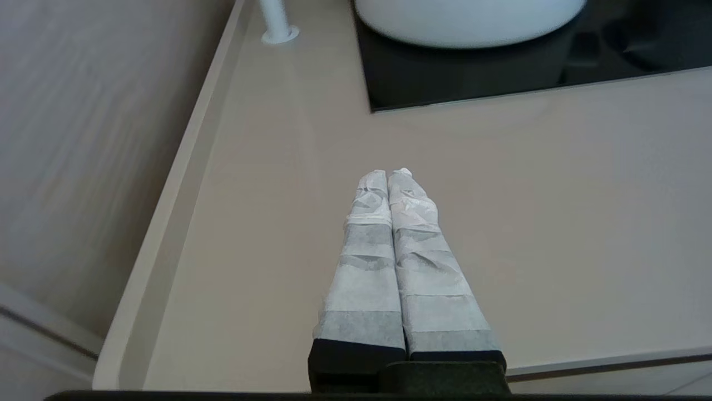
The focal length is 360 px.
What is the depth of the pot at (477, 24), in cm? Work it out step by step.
Real size ≈ 25.2 cm
Opposite edges: (366, 24), (564, 24)
Size in pixels = 564 - 366 = 198 px
Depth = focal length · real size / size in pixels = 360 · 25.2 / 198 = 45.8 cm
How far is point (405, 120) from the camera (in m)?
0.38
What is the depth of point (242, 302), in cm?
26.8
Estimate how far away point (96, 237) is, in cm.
29.6
